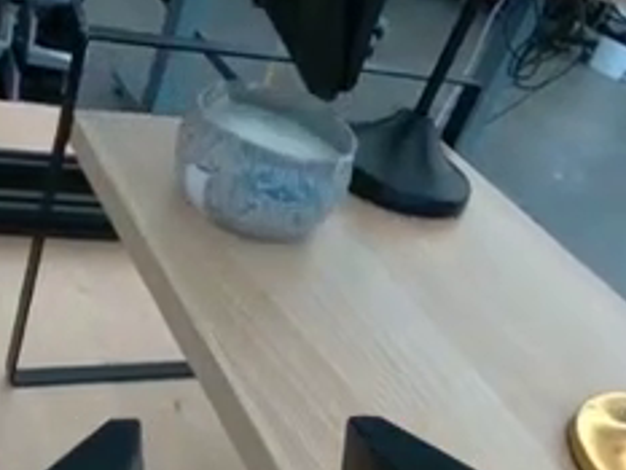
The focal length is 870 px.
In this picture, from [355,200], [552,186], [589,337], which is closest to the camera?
[589,337]

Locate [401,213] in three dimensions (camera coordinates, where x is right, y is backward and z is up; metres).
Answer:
(0.034, -0.366, 0.008)

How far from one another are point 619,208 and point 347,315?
3.393 meters

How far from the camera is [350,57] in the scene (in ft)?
1.010

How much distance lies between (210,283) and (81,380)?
18.3 cm

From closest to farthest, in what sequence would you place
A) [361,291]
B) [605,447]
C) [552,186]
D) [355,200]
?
[605,447], [361,291], [355,200], [552,186]

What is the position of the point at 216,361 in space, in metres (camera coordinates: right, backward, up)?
(-0.028, -0.242, -0.036)

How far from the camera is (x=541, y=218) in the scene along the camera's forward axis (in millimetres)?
3179

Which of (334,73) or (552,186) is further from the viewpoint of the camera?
(552,186)

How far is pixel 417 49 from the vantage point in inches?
160.13

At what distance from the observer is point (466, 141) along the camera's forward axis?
3369 mm

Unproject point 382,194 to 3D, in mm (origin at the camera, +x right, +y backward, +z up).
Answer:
(26, -363, 15)

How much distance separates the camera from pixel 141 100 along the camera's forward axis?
8.840ft

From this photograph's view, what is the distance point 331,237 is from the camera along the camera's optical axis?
1.078 ft

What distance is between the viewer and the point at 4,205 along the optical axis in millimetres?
499

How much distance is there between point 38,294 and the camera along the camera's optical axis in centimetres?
47.0

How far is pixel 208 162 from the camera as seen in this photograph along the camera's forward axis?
0.291m

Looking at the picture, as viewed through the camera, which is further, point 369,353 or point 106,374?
point 106,374

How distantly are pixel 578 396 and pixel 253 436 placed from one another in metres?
0.122

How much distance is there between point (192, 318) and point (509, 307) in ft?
0.425

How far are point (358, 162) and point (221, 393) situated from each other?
15.5cm

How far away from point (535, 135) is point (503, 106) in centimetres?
70.7

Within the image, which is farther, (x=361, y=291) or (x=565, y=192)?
(x=565, y=192)
